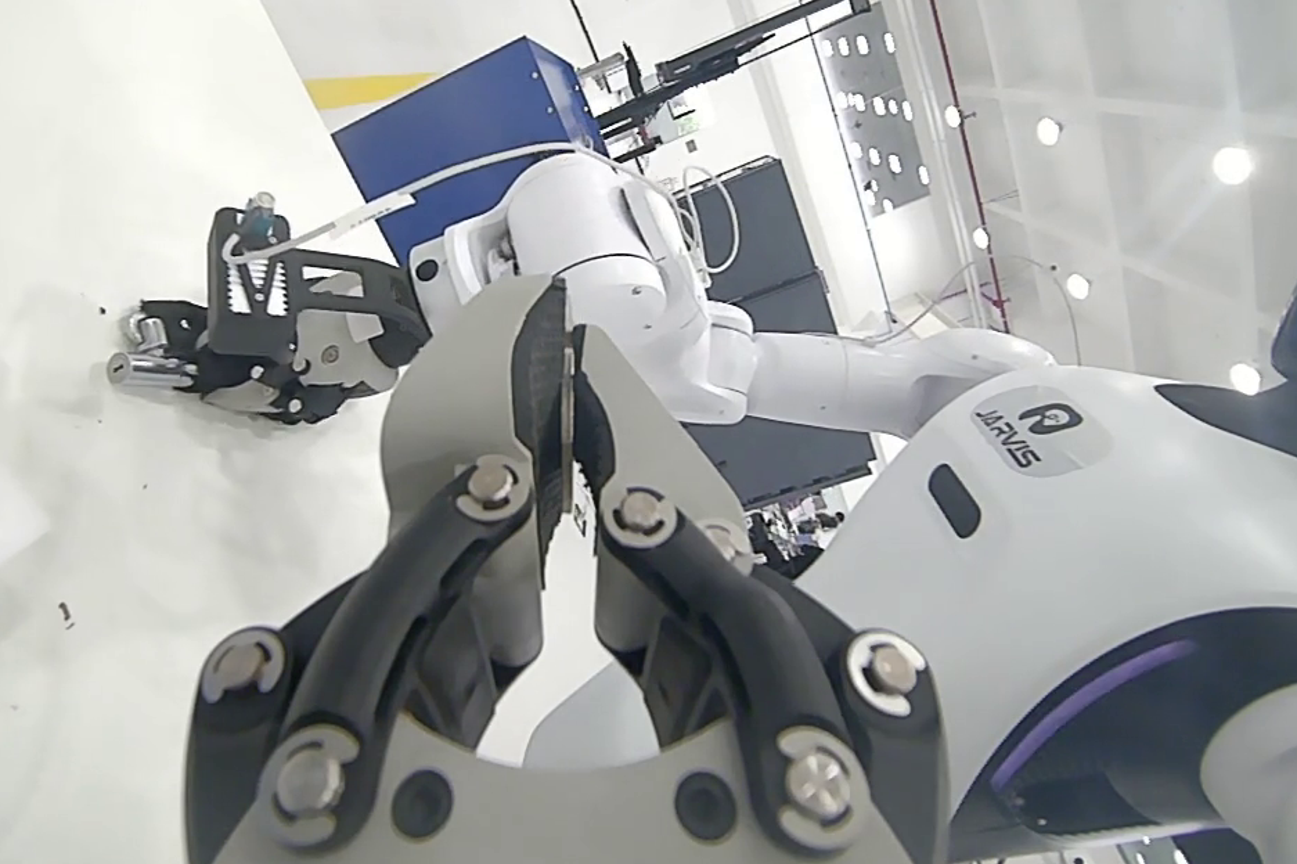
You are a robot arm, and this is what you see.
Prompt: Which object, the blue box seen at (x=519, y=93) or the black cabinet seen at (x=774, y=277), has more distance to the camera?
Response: black cabinet

